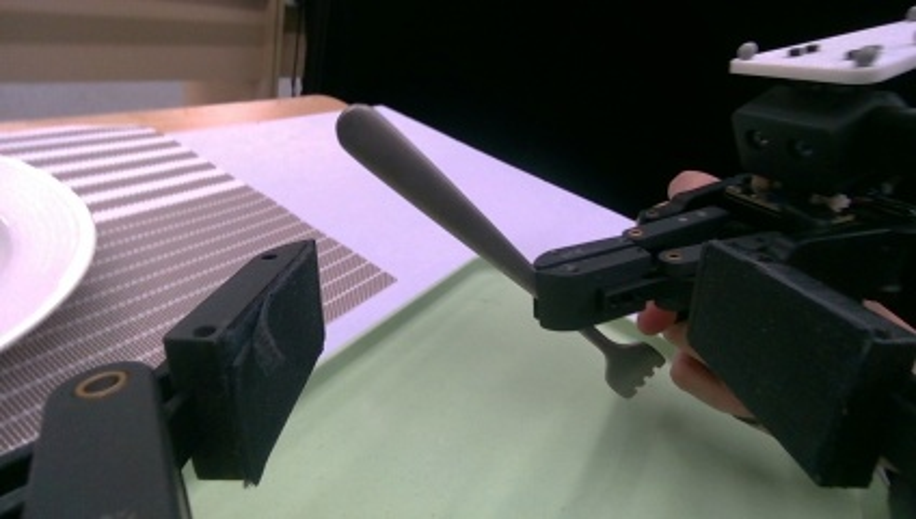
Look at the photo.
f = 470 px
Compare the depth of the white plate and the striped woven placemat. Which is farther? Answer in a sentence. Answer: Checking the white plate against the striped woven placemat, the farther from the camera turns out to be the striped woven placemat.
